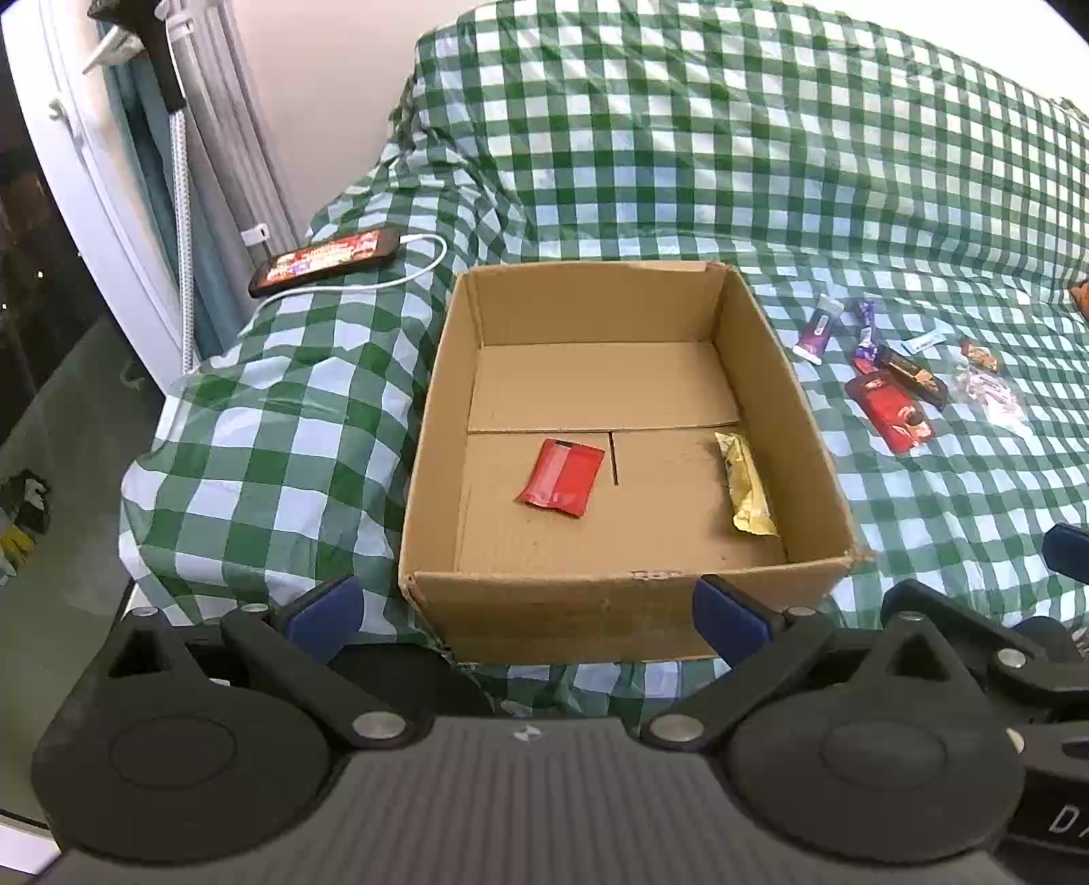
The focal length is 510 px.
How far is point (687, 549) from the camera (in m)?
0.387
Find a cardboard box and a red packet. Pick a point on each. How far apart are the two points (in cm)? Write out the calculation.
Cardboard box: at (616, 382), depth ≈ 51.2 cm
Red packet: at (562, 477), depth ≈ 42.9 cm
Gap in the image plane ≈ 11.2 cm
Depth gap = 51.2 − 42.9 = 8.3 cm
Straight-line distance = √(gap in the image plane² + depth gap²) = √(11.2² + 8.3²) = 13.9 cm
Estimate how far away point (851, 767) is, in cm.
4.4
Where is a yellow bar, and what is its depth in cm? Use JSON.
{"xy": [746, 494], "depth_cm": 37.2}
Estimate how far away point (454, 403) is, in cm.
44.0
